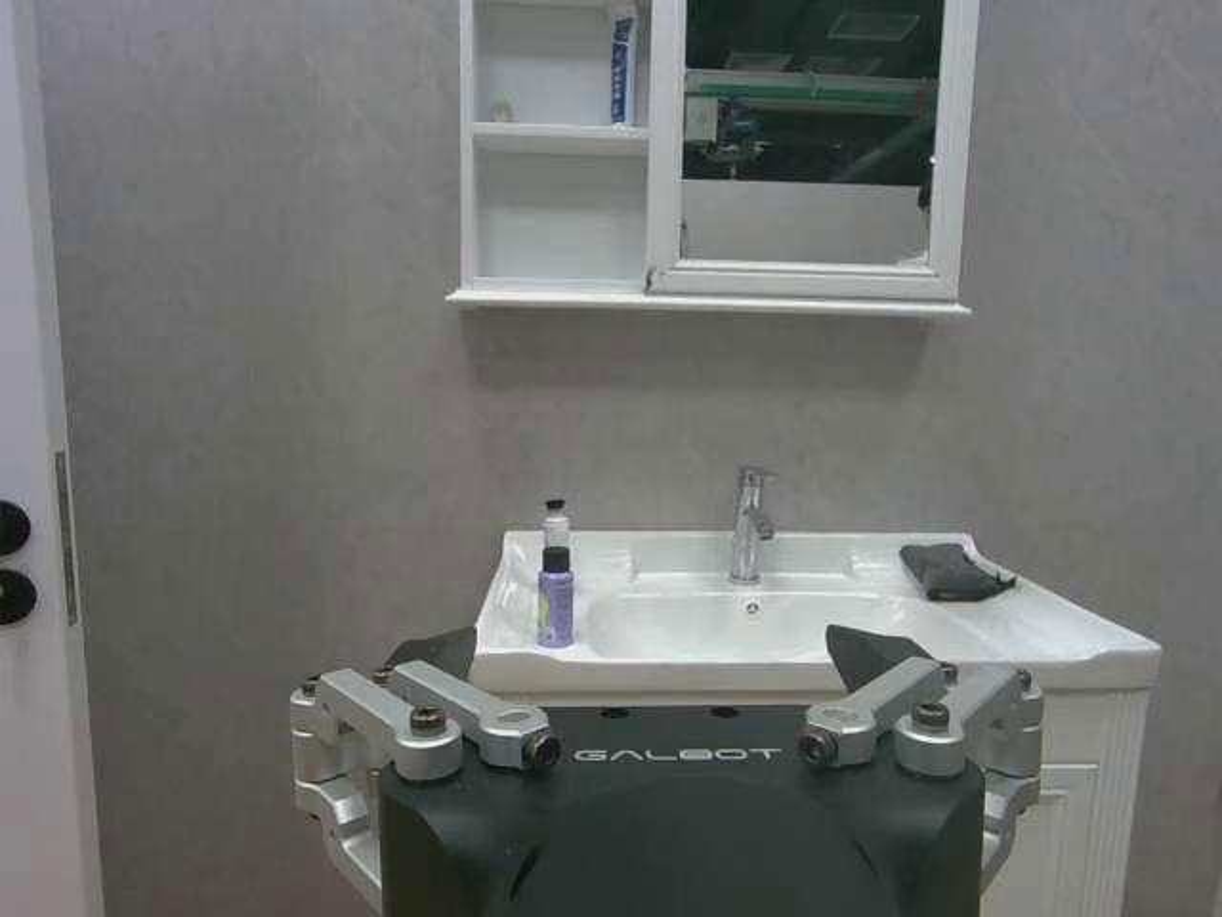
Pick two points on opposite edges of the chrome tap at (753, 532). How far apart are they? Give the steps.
Physical size ≈ 19.1 cm
Endpoints: (749, 582), (759, 468)
Size in the image = √((759 - 749)² + (582 - 468)²) = 114 px
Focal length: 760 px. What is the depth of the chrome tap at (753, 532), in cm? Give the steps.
Distance from the camera = focal length × physical size / size in the image = 760 × 19.1 / 114 = 127.3 cm
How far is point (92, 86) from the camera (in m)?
1.155
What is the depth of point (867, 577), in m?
1.263
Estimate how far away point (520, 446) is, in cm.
126.7
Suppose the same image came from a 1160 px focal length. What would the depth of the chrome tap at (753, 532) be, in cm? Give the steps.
Distance from the camera = focal length × physical size / size in the image = 1160 × 19.1 / 114 = 194.4 cm
